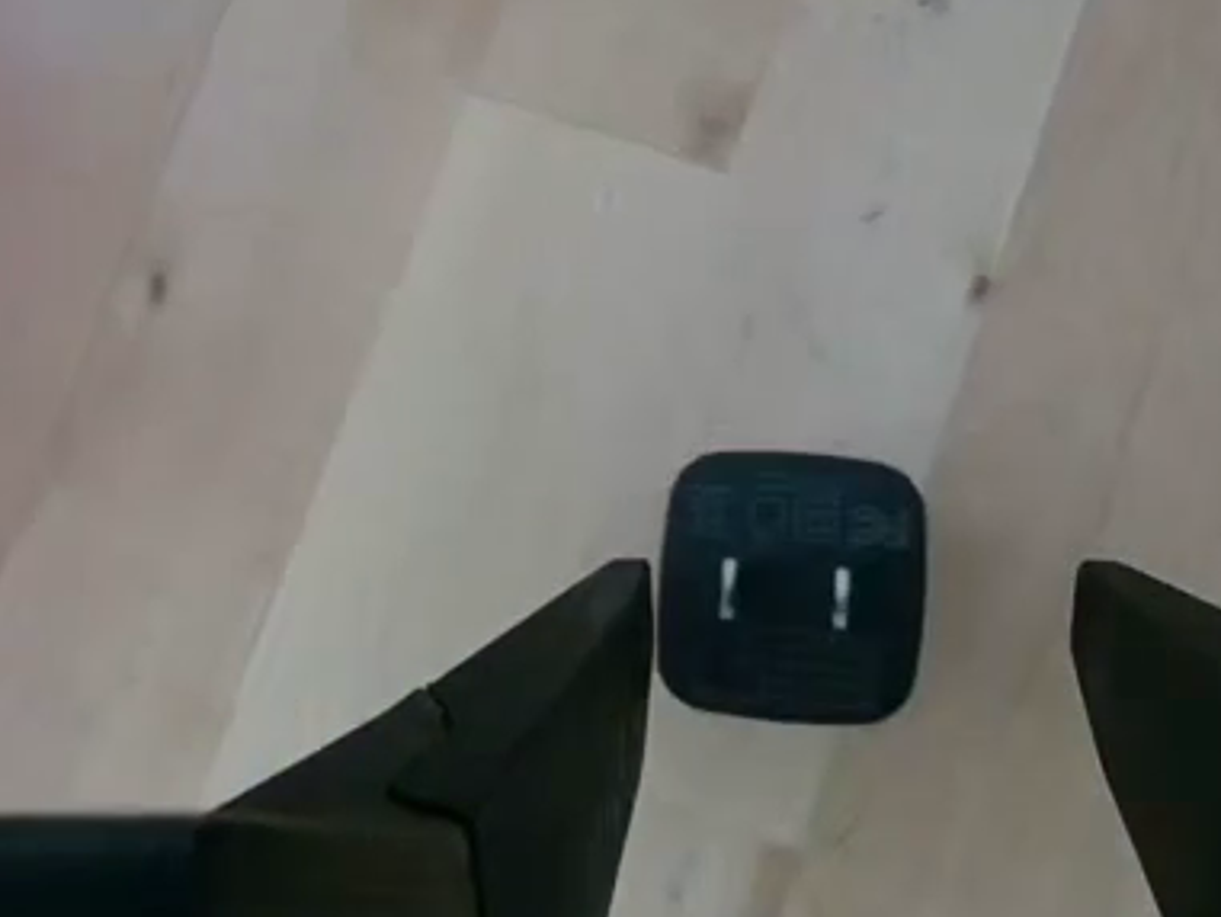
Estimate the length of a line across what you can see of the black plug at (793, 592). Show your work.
Actual span ≈ 3.2 cm
Edges: (793, 453), (793, 723)
Span in the image = 723 - 453 = 270 px
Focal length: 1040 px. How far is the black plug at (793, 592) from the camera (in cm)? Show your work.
Distance from the camera = focal length * actual span / span in the image = 1040 * 3.2 / 270 = 12.3 cm
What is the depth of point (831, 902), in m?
0.155
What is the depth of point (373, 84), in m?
0.175
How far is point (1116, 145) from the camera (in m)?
0.166
